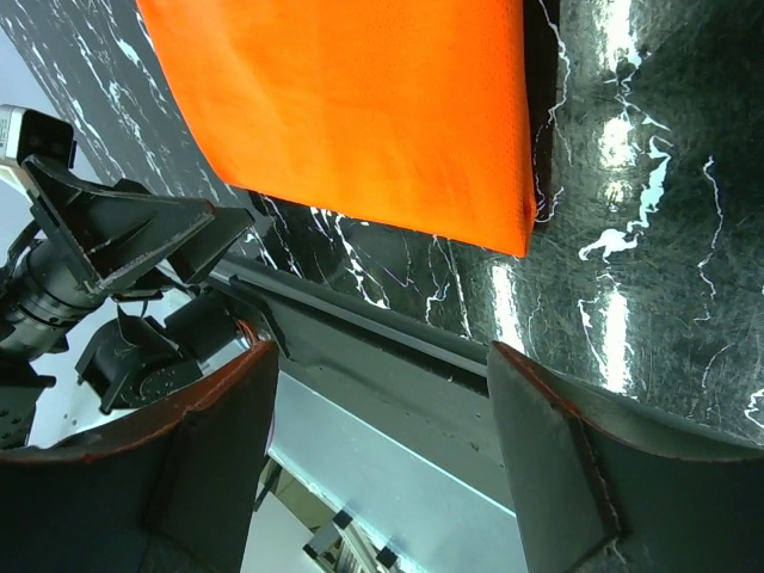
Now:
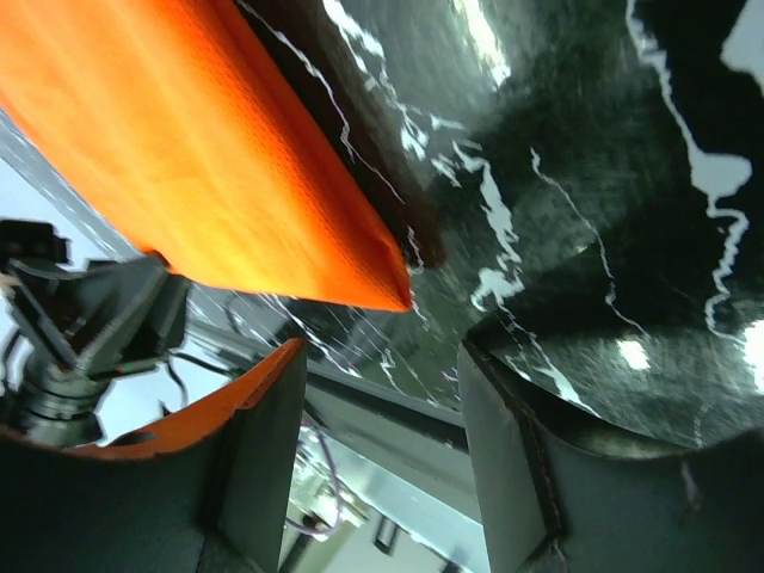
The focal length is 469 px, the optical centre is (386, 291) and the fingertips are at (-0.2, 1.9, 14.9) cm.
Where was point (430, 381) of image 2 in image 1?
[476, 317]
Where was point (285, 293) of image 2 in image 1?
[408, 226]
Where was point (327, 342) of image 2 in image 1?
[372, 270]
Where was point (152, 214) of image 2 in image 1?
[291, 128]
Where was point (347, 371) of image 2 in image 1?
[373, 302]
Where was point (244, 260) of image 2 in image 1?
[380, 189]
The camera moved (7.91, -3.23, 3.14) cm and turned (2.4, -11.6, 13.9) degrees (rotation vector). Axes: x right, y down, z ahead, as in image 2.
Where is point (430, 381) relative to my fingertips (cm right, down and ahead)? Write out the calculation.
In image 1: (476, 317)
Lens distortion: small
Without the rotation = (476, 317) rotated by (-2.4, 11.6, -13.9) degrees = (586, 303)
Parallax in x = 586 − 430 = 156 px
Pixels from centre = 586 − 386 = 200 px
Depth = (focal length × move right − pixels from centre × move ahead) ÷ parallax = (469 × 7.91 − 200 × 3.14) ÷ 156 = (3709.79 − 628) ÷ 156 = 3081.79 ÷ 156 = 19.8 cm
Right of the camera = (x − centre x) × depth ÷ focal length = (430 − 386) × 19.8 ÷ 469 = 1.9 cm
Down from the camera = (y − centre y) × depth ÷ focal length = (381 − 291) × 19.8 ÷ 469 = 3.8 cm
Offset = (right, down, depth) − fingertips = (1.9, 3.8, 19.8) − (-0.2, 1.9, 14.9) = (2.1, 1.9, 4.9) cm
Between the fingers? no
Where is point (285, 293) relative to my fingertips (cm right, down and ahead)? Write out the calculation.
In image 1: (408, 226)
Lens distortion: small
Without the rotation = (408, 226) rotated by (-2.4, 11.6, -13.9) degrees = (490, 229)
Parallax in x = 490 − 285 = 205 px
Pixels from centre = 490 − 386 = 104 px
Depth = (focal length × move right − pixels from centre × move ahead) ÷ parallax = (469 × 7.91 − 104 × 3.14) ÷ 205 = (3709.79 − 326.56) ÷ 205 = 3383.23 ÷ 205 = 16.5 cm
Right of the camera = (x − centre x) × depth ÷ focal length = (285 − 386) × 16.5 ÷ 469 = -3.6 cm
Down from the camera = (y − centre y) × depth ÷ focal length = (293 − 291) × 16.5 ÷ 469 = 0.1 cm
Offset = (right, down, depth) − fingertips = (-3.6, 0.1, 16.5) − (-0.2, 1.9, 14.9) = (-3.4, -1.8, 1.6) cm
Between the fingers? no
